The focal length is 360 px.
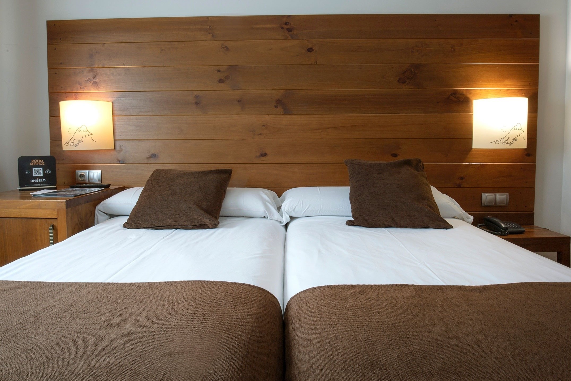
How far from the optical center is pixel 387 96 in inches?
85.7

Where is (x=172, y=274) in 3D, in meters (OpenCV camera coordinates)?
(-0.35, 0.26, 1.15)

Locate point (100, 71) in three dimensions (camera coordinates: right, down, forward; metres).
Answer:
(-1.16, -0.75, 2.22)

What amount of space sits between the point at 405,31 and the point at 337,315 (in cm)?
189

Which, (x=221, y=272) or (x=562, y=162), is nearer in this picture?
(x=221, y=272)

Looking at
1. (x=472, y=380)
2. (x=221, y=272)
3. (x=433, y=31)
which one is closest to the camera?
(x=472, y=380)

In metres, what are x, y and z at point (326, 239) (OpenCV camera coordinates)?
(0.17, 0.20, 1.51)

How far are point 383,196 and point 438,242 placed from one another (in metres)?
0.37

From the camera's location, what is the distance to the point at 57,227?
5.91 feet

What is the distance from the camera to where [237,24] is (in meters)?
2.14

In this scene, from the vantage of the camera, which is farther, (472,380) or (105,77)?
(105,77)

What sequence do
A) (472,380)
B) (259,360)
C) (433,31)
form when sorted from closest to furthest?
1. (472,380)
2. (259,360)
3. (433,31)

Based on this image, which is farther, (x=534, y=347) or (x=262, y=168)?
(x=262, y=168)

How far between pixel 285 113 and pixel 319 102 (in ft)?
0.72

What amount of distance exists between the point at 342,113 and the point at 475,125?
30.6 inches

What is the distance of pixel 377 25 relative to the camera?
2.12m

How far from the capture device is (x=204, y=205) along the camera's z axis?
1.77 m

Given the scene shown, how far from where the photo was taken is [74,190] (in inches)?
80.9

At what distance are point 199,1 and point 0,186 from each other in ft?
5.75

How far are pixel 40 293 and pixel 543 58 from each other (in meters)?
2.76

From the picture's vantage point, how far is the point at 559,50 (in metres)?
2.16

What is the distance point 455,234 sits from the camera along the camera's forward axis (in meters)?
1.59

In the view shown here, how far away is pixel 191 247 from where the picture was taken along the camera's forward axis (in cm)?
144
